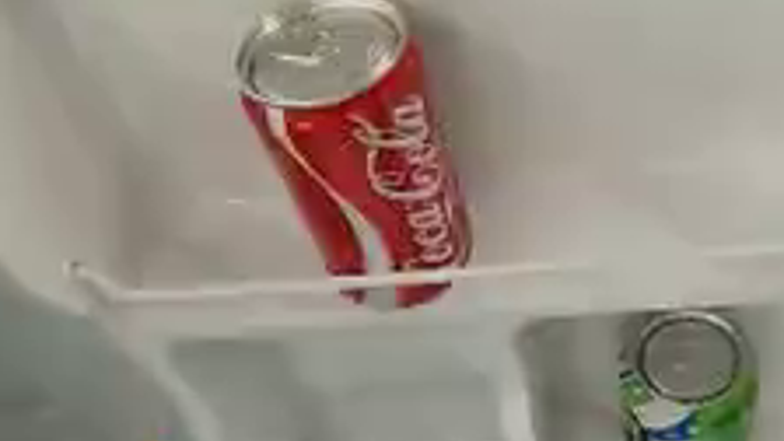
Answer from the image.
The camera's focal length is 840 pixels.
In a NumPy image array indexed as img[row, col] with row 0 at the top, is the row index of the green can located at <684, 362> larger than that of the red can located at <344, 110>?
=> yes
In a list sorted by decreasing x-coordinate, would an object exactly at the image centre come before or after the green can located at <684, 362>?
=> after
If the green can located at <684, 362> were mistakenly moved to exactly where the red can located at <344, 110> is, would it shift to the right or left?
=> left
If y counts upward from the bottom of the image, does max(y of the green can located at <684, 362>, y of the red can located at <344, 110>) equal the y of the green can located at <684, 362>?
=> no
